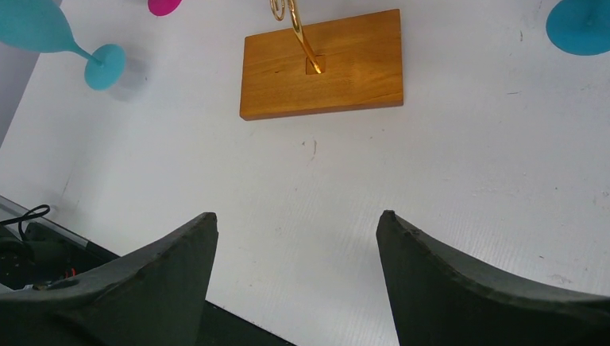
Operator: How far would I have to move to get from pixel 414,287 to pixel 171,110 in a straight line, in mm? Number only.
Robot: 507
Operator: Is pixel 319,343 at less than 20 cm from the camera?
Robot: nope
